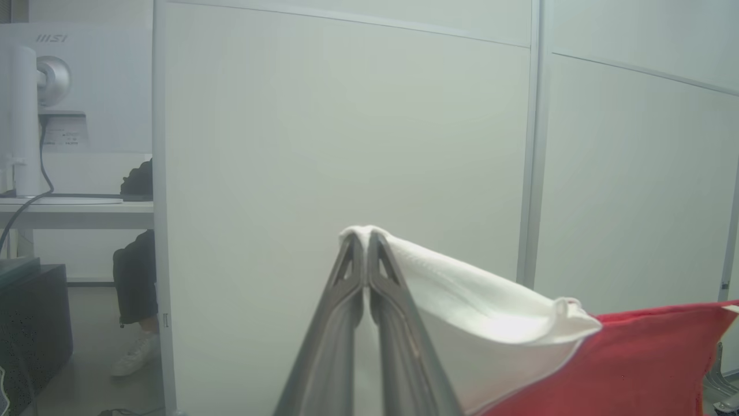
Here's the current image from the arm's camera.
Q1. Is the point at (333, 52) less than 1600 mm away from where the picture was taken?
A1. yes

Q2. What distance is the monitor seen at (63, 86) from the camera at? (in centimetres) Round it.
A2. approximately 71 cm

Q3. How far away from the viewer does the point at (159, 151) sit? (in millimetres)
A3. approximately 624 mm

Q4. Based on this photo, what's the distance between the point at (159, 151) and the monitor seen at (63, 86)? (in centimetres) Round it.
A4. approximately 41 cm

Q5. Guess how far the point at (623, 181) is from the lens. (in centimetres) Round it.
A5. approximately 92 cm

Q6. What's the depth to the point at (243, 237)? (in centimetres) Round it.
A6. approximately 69 cm

